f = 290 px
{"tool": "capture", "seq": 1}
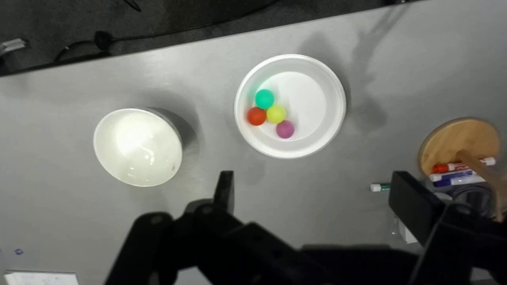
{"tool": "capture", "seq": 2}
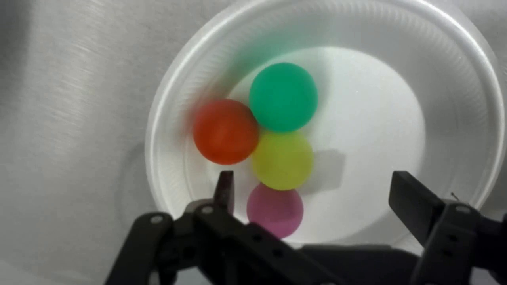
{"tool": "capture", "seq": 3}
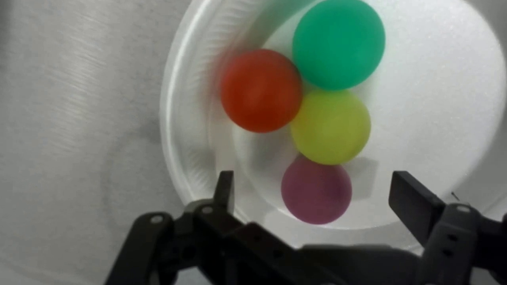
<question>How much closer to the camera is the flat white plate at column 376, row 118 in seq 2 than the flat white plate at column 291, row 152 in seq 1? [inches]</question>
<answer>17.3 inches.</answer>
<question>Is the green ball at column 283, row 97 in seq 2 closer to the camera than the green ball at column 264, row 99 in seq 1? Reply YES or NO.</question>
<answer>YES.</answer>
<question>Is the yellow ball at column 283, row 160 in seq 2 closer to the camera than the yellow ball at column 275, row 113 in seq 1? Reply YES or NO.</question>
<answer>YES.</answer>
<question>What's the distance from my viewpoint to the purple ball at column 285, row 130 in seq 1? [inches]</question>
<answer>23.4 inches.</answer>
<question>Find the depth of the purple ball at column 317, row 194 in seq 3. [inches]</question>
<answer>6.0 inches.</answer>
